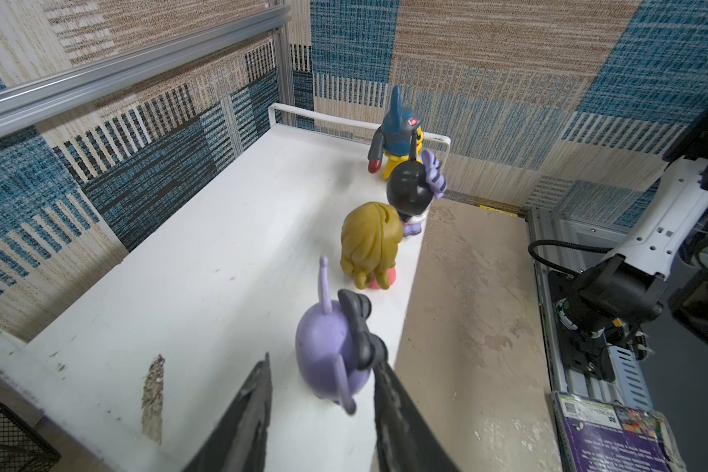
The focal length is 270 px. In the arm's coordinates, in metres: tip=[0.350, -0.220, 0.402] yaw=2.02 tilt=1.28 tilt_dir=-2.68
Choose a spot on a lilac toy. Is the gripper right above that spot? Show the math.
Lilac toy: at (327, 357)
Where the gripper would land: (327, 420)
Offset right in the image ~ 0.002 m
Offset up in the image ~ 0.009 m
Image right, in the arm's axes = (cos(yaw), sin(yaw)) = (cos(2.02), sin(2.02)) = (-0.434, 0.901)
Image up, in the arm's axes = (-sin(yaw), cos(yaw)) = (-0.901, -0.434)
Move = offset right * image right + offset up * image up = 0.002 * (-0.434, 0.901) + 0.009 * (-0.901, -0.434) = (-0.009, -0.002) m
Goal = tip + move = (0.350, -0.220) + (-0.009, -0.002) = (0.341, -0.222) m
Length of the move = sqrt((-0.009)**2 + (-0.002)**2) = 0.009 m
Lined up (within 0.02 m)? 0.009 < 0.02, so yes
